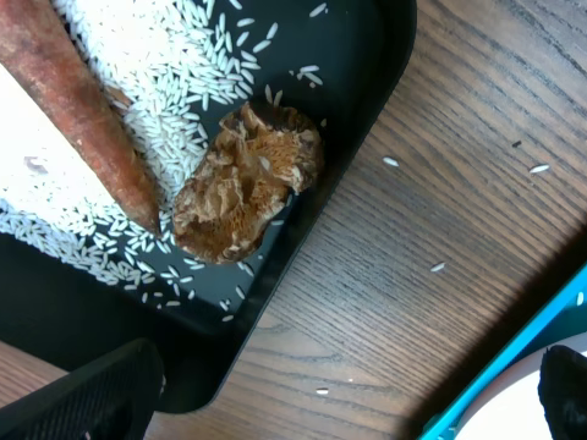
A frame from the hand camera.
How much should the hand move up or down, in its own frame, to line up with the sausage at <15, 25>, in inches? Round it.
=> Up: 3 inches
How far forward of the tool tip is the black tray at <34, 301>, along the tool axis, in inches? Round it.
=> 3 inches
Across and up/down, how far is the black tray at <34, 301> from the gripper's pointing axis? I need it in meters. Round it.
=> Left: 0.14 meters, then down: 0.04 meters
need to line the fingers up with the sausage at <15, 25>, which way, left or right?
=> Left
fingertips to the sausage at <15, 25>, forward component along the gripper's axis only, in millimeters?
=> 70 millimeters
